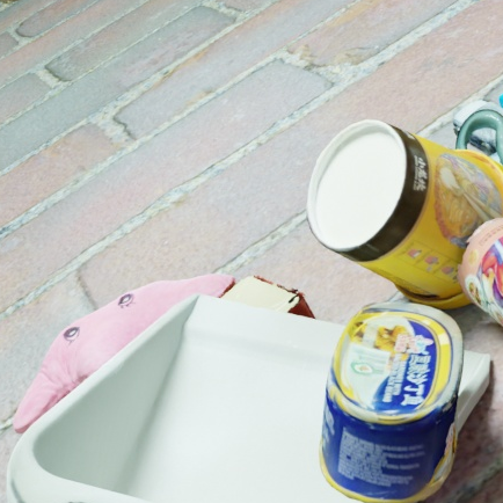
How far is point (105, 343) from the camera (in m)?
0.79
